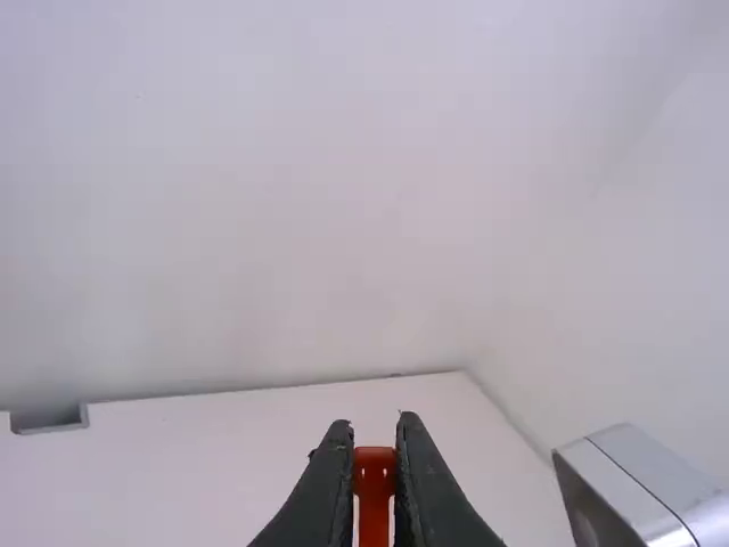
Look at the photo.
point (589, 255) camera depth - 87.1 cm
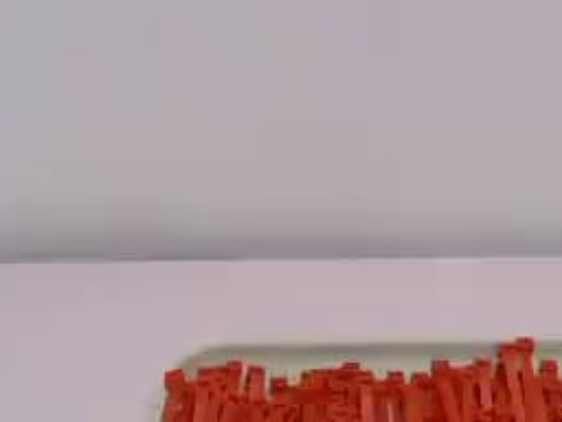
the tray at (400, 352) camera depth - 44.8 cm
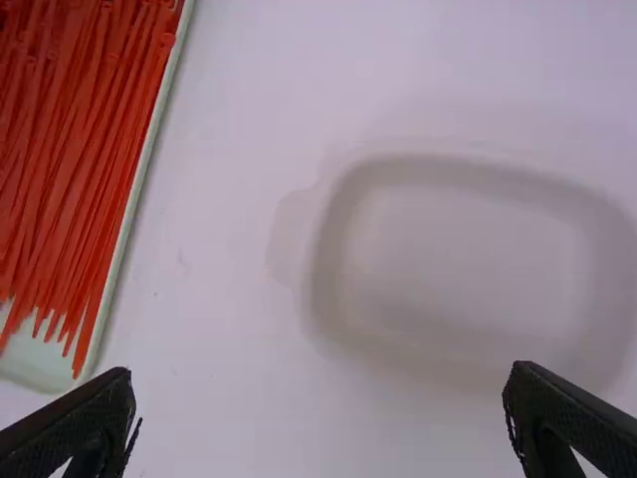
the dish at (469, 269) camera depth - 26.0 cm
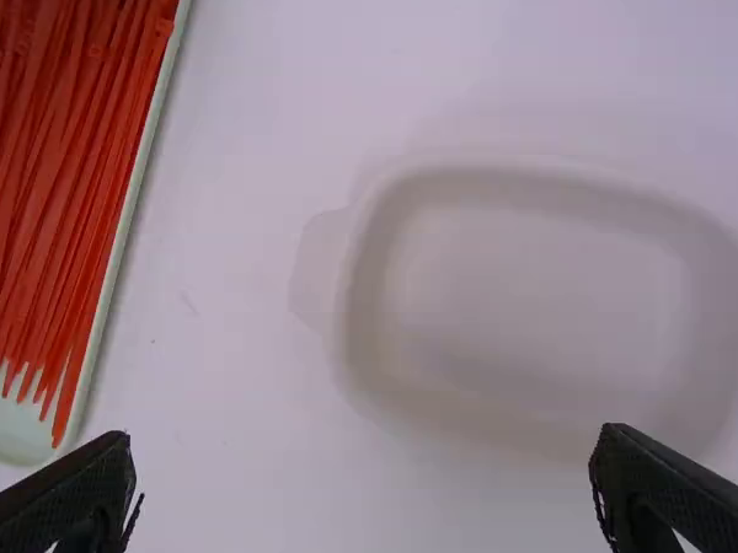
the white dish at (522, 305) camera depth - 26.3 cm
